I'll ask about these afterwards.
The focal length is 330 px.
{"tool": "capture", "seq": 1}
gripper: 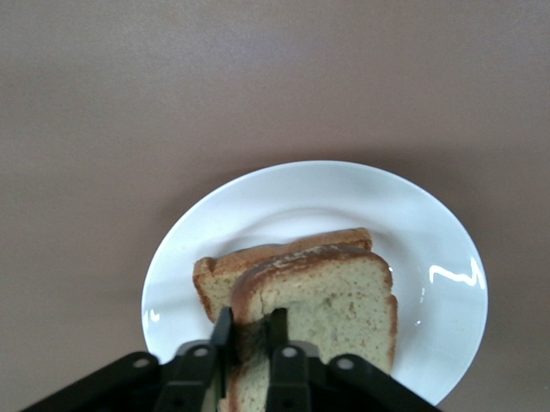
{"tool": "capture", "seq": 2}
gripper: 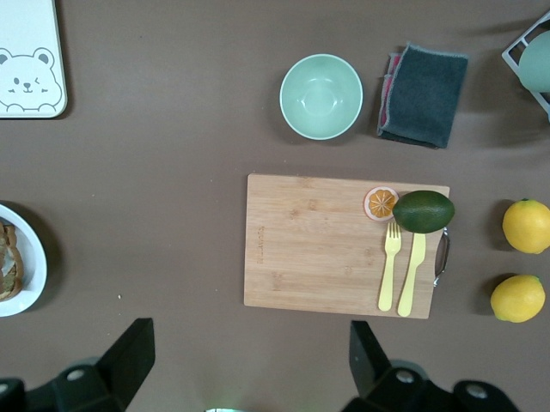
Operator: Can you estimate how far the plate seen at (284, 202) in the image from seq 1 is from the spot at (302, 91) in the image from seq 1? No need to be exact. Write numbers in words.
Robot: seven centimetres
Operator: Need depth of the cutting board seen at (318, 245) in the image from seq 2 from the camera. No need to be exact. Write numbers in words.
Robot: fifty-seven centimetres
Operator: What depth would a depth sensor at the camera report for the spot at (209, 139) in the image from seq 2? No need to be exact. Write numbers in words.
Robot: fifty-six centimetres
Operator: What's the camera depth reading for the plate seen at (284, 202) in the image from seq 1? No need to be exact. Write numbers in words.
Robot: twenty centimetres
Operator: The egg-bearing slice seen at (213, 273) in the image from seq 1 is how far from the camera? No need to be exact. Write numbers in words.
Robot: nineteen centimetres
